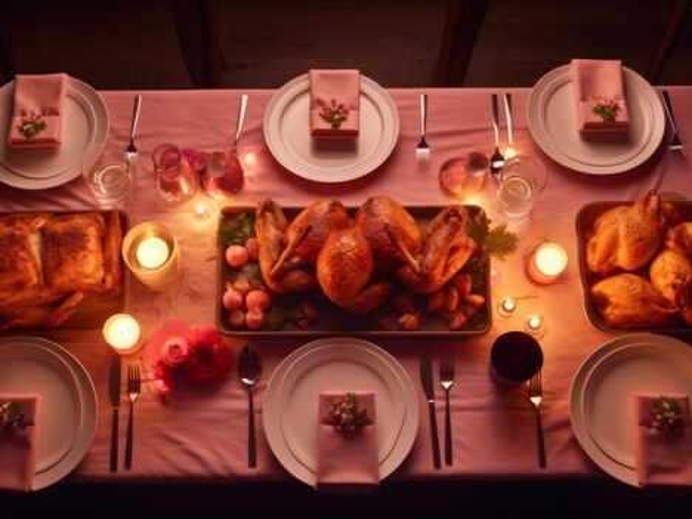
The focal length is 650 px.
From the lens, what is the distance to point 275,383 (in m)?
2.09

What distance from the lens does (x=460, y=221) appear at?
210cm

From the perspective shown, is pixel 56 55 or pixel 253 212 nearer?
pixel 253 212

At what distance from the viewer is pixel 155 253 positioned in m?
2.18

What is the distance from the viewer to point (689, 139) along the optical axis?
2450 mm

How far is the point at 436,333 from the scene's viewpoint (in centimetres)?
213

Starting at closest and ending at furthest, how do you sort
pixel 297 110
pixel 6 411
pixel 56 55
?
pixel 6 411
pixel 297 110
pixel 56 55

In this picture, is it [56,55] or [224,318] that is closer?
[224,318]

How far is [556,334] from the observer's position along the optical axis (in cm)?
221

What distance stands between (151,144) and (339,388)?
1.15 m

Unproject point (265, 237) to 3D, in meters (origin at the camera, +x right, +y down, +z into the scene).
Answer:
(-0.26, -0.07, 2.12)

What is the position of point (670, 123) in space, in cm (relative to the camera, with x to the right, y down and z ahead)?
(122, -51, 244)

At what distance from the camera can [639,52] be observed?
423cm

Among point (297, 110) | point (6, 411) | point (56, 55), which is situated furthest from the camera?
point (56, 55)

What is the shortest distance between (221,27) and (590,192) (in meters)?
2.83

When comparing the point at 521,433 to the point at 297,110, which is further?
the point at 297,110

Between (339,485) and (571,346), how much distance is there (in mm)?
898

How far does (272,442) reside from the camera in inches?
80.3

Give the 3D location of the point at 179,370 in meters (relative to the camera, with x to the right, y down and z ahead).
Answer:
(-0.53, 0.35, 2.07)

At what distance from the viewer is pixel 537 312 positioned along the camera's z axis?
2232 mm

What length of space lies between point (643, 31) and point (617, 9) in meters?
0.24

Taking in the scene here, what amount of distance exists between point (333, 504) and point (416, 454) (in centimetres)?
107

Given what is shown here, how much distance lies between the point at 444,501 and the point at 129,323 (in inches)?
67.7
